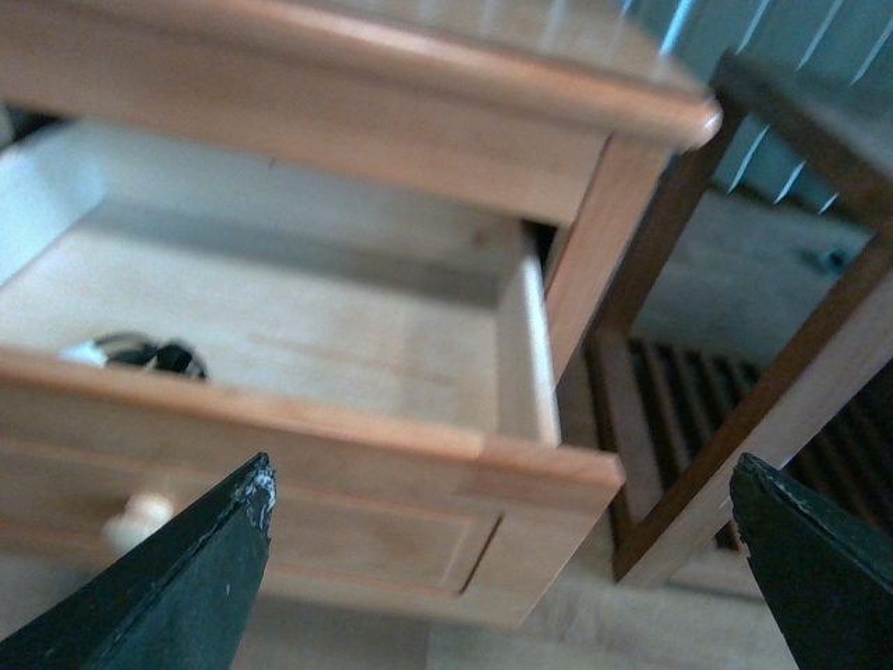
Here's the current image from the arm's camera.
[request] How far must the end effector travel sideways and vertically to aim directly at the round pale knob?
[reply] Move 13.2 centimeters to the left and 10.5 centimeters down.
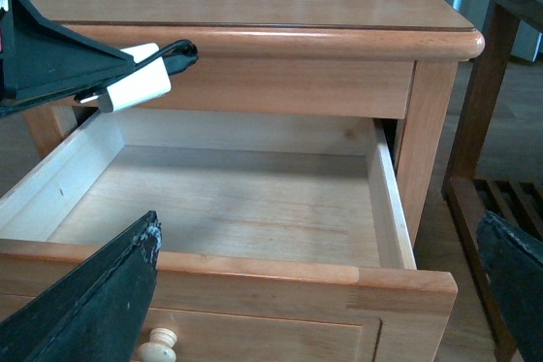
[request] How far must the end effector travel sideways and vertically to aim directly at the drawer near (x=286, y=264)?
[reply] Move 0.4 centimeters to the left and 11.6 centimeters down.
